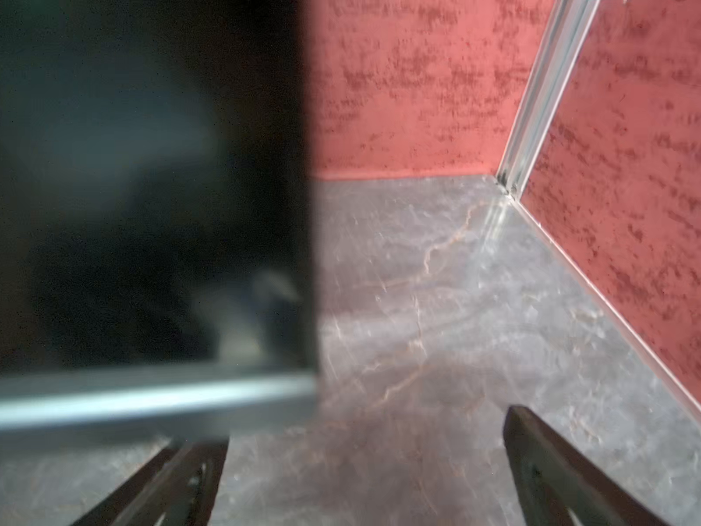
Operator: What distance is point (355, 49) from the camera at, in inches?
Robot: 13.2in
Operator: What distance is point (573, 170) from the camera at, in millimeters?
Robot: 352mm
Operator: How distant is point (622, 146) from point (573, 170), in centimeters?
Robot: 6.2cm
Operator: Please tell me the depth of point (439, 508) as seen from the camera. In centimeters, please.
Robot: 16.5cm
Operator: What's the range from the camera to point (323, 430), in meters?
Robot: 0.194m
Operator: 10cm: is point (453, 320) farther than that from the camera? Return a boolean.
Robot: true
